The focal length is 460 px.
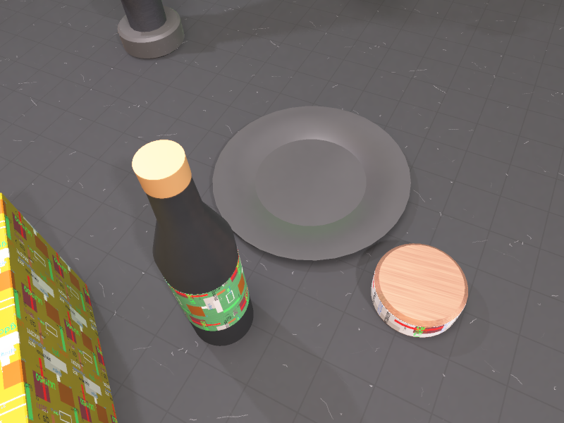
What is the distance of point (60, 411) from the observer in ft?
0.962

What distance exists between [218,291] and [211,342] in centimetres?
10.5

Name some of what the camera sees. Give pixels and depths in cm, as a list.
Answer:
- bottle [194,247]: 30.1 cm
- plate [311,182]: 53.1 cm
- can [419,290]: 41.4 cm

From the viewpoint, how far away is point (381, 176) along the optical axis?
52.3 cm

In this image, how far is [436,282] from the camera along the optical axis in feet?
1.370

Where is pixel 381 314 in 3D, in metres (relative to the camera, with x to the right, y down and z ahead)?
(0.093, 0.096, 0.426)

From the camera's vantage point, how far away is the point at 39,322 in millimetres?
316

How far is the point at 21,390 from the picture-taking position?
0.843ft

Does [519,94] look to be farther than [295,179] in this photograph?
Yes

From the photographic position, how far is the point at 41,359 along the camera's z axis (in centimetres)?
29.5

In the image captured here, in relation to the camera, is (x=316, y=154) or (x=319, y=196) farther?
(x=316, y=154)

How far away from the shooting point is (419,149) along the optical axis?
55.7 centimetres

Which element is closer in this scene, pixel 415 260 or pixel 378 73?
pixel 415 260

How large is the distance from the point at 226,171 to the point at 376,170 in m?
0.176

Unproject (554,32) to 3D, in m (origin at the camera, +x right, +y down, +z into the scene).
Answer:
(0.403, -0.265, 0.674)

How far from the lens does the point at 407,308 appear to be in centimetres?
40.5

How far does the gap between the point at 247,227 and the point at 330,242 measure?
0.090m

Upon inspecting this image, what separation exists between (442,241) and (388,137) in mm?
146
